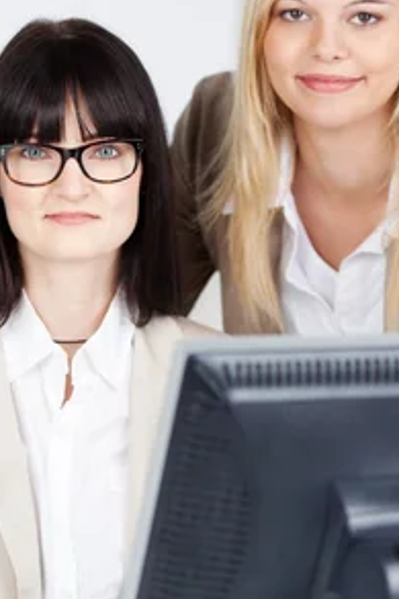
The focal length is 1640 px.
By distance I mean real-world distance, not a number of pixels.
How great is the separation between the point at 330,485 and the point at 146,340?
649mm

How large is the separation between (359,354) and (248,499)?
111 millimetres

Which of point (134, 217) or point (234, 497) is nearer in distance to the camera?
point (234, 497)

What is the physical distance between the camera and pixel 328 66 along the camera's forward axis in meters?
1.68

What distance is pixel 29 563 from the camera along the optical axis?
1.52 metres

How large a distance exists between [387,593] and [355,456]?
8 cm

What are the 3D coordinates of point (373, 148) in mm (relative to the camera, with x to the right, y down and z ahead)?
(193, -167, 1814)

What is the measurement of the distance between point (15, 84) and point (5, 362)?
10.5 inches

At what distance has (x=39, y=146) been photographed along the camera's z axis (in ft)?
5.09

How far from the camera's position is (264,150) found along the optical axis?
1816mm

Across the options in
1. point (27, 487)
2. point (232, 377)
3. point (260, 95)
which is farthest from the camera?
point (260, 95)

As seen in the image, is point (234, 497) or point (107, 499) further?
point (107, 499)

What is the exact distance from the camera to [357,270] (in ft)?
6.07

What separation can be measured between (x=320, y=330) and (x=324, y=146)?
21 cm

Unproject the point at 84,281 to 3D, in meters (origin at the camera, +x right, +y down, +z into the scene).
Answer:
(-0.11, -0.02, 1.64)

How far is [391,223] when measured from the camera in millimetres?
1784

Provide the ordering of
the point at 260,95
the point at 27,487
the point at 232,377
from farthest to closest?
the point at 260,95 > the point at 27,487 > the point at 232,377

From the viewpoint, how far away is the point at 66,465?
158 cm

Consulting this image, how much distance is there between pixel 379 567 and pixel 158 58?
206 cm

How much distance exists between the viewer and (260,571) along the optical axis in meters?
1.02

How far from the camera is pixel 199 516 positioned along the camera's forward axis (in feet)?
3.30

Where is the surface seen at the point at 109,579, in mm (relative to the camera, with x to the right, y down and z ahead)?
(-84, 262, 1554)
